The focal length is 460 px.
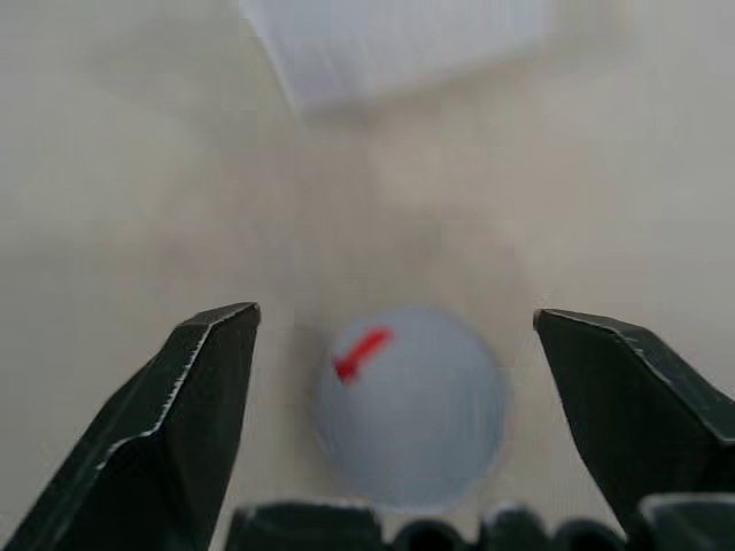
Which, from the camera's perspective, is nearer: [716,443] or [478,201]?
[716,443]

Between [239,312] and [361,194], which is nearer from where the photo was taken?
[239,312]

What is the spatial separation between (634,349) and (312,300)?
0.268 ft

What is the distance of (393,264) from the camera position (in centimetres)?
13.3

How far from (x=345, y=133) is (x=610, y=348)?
0.109 m

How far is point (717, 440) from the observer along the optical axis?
5.7cm

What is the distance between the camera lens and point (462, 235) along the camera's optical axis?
136mm

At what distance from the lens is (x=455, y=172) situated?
0.146 m

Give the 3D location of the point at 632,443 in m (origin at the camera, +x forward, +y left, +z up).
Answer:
(0.070, -0.042, -0.027)

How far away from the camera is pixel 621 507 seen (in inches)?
2.84

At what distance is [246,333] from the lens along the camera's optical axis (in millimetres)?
92

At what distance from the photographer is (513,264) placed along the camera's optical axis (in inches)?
5.16

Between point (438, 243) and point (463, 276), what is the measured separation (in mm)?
13

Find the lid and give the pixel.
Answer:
(412, 404)

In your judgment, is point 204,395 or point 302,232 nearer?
point 204,395

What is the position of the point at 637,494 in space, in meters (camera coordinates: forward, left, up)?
(0.069, -0.042, -0.034)

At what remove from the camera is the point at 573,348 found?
0.284ft
